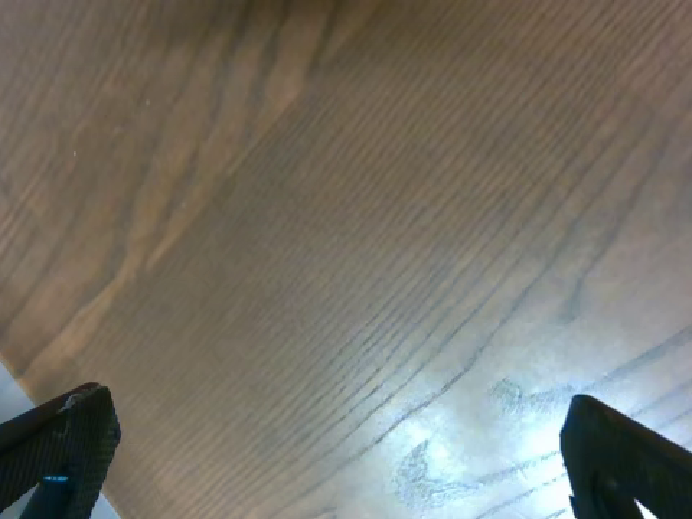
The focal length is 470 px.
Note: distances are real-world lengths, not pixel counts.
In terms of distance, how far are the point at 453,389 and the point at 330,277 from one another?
3.59 inches

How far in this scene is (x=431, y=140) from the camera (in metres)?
0.237

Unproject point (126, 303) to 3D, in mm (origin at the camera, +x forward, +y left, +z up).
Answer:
(284, 136, -27)

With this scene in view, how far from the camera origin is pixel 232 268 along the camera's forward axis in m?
0.267

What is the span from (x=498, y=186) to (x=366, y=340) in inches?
4.22

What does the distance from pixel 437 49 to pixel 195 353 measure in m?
0.217

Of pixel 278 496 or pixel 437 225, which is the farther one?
pixel 278 496

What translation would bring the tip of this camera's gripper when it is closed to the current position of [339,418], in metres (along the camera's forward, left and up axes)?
(0.178, 0.001, -0.058)

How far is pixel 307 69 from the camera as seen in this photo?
0.241 m

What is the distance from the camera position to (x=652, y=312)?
233mm

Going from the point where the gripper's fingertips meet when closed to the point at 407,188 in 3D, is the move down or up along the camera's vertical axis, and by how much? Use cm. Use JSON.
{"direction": "up", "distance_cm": 7.1}

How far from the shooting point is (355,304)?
25.9 centimetres

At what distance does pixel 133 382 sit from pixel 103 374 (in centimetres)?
2.2

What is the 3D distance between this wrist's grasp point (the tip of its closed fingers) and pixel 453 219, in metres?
0.167

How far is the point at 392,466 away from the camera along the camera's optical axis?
0.272 m

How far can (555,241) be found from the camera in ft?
0.771

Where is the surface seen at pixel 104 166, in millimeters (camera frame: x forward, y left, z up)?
(270, 142, 55)

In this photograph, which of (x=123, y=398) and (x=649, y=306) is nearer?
(x=649, y=306)

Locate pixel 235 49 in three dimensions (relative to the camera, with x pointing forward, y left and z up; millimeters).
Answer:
(245, 59, 111)

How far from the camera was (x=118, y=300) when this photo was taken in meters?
0.284

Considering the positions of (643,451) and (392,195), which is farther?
(392,195)

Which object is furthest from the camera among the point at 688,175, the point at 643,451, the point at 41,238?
the point at 41,238

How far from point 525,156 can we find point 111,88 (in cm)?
22.8

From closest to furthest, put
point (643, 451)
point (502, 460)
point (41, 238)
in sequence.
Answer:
point (643, 451) → point (502, 460) → point (41, 238)

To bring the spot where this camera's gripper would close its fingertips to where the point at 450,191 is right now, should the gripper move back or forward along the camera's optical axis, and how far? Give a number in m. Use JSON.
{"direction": "forward", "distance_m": 0.144}

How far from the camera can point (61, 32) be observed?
0.260 meters

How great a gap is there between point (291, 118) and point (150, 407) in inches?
7.87
